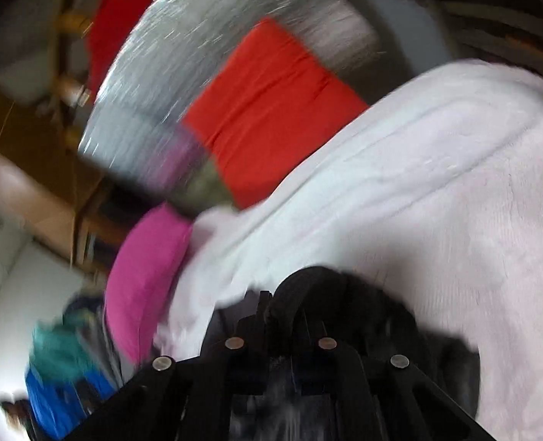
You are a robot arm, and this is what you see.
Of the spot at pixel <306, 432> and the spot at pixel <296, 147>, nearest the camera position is the spot at pixel <306, 432>.
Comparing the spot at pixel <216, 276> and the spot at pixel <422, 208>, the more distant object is the spot at pixel <216, 276>.
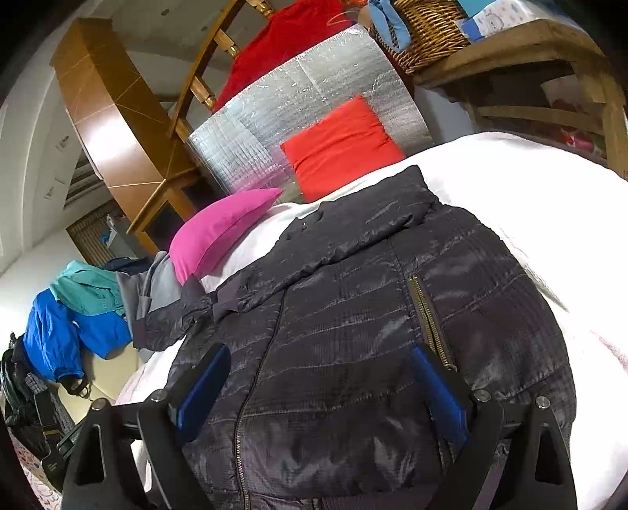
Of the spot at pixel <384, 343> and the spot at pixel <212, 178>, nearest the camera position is the spot at pixel <384, 343>.
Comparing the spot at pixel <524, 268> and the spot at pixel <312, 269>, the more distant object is the spot at pixel <312, 269>.
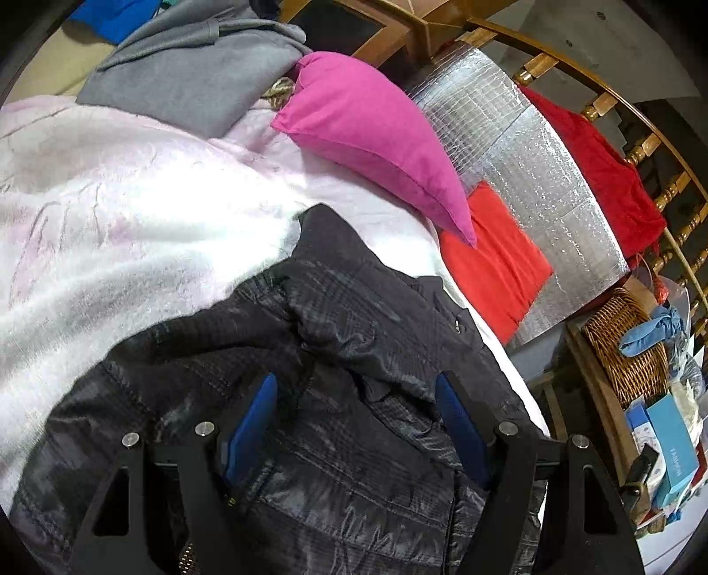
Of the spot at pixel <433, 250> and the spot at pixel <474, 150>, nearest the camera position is the spot at pixel <433, 250>.
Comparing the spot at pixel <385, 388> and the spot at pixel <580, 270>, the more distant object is the spot at pixel <580, 270>.
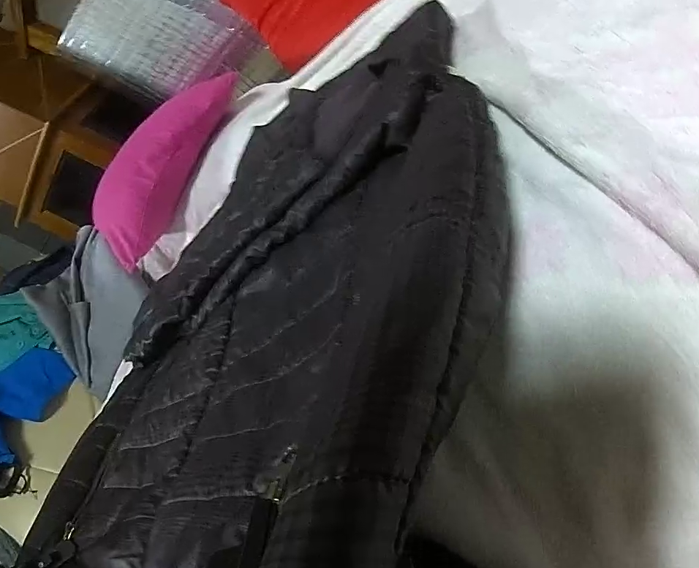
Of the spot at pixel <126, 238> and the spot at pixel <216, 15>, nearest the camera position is the spot at pixel <126, 238>.
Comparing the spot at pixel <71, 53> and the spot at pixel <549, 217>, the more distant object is the spot at pixel <71, 53>.
